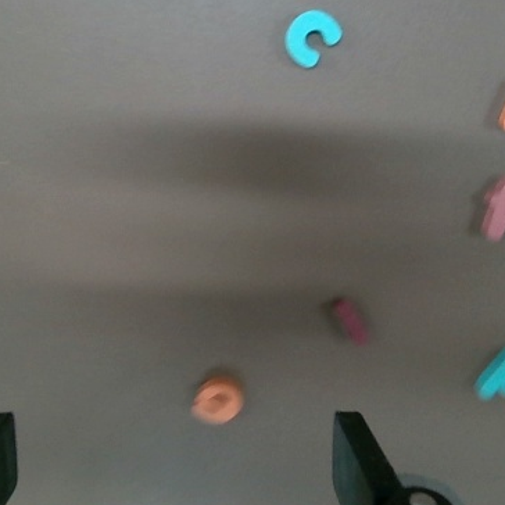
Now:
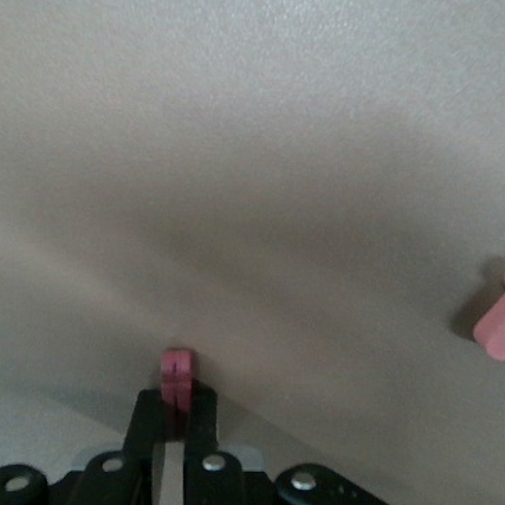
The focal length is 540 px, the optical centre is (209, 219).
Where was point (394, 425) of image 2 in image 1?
[462, 291]
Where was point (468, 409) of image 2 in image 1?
[494, 268]
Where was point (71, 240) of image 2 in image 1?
[270, 270]
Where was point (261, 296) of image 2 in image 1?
[372, 257]
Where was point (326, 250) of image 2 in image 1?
[395, 223]
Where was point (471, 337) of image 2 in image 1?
[480, 234]
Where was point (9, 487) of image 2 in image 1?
on the gripper
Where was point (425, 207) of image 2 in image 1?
[432, 185]
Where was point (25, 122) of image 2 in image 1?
[229, 224]
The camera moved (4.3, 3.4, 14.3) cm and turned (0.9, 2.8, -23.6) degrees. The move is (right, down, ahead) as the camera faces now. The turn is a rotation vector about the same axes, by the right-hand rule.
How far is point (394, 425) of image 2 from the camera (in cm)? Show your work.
Same point in image 1: (462, 291)
Lens distortion: small
Corrected for the turn = (462, 291) rotated by (-0.9, -2.8, 23.6) degrees = (382, 386)
Parallax in y = 386 − 425 = -39 px
Pixels from centre = 386 − 219 = 167 px
Depth = (focal length × move down − pixels from centre × move ahead) / parallax = (540 × 3.4 − 167 × 14.3) / (-39) = (1836 − 2388.1) / (-39) = -552.1 / (-39) = 14.2 cm
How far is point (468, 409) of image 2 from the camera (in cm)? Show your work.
Same point in image 1: (494, 268)
Lens distortion: small
Corrected for the turn = (494, 268) rotated by (-0.9, -2.8, 23.6) degrees = (419, 378)
Parallax in x = 419 − 468 = -49 px
Pixels from centre = 419 − 209 = 210 px
Depth = (focal length × move right − pixels from centre × move ahead) / parallax = (540 × 4.3 − 210 × 14.3) / (-49) = (2322 − 3003) / (-49) = -681 / (-49) = 13.9 cm
